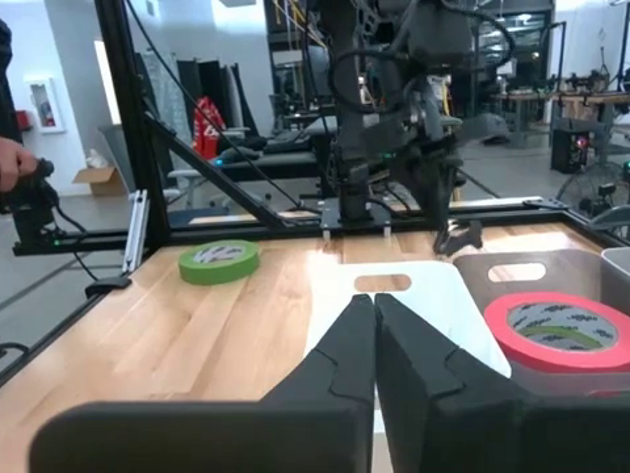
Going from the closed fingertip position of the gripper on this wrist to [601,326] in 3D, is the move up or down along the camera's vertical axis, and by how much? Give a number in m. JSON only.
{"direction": "down", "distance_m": 0.054}

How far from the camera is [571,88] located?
4.010m

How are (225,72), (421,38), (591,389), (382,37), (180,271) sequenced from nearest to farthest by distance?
(591,389) < (421,38) < (382,37) < (180,271) < (225,72)

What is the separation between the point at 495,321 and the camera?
0.354 m

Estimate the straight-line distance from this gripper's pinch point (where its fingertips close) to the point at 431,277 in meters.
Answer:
0.313

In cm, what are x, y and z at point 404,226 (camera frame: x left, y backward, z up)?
(-16.1, -75.3, 1.7)

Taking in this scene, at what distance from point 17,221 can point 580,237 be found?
96.7 centimetres

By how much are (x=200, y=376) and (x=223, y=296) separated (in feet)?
0.559

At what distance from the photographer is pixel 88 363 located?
44.7cm

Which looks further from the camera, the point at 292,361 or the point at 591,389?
the point at 292,361

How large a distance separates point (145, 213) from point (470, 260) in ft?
1.844

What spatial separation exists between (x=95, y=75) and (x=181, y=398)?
16.868 feet

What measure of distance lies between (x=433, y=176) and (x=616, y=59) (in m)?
4.463

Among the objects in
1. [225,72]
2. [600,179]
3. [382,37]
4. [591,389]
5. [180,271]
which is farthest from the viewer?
[225,72]

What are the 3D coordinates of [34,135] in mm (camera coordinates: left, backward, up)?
(2871, -4487, 1032)

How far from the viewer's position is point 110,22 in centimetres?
66.6

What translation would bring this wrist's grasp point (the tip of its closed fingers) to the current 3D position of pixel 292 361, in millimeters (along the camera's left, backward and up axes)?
(38, -309, -103)

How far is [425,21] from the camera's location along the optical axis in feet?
1.272

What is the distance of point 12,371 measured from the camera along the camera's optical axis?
441mm

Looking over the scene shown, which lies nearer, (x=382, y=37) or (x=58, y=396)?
(x=58, y=396)

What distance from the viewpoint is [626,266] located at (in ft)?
1.226

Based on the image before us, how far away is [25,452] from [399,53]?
1.558 ft

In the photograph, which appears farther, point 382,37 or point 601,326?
point 382,37

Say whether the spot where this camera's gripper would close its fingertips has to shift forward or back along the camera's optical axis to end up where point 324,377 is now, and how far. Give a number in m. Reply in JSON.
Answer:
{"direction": "back", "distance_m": 0.045}

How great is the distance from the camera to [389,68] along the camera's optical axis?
457mm

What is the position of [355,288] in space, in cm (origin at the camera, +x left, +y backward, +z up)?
(-4.1, -43.2, -5.3)

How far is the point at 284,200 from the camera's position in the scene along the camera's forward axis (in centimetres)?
116.7
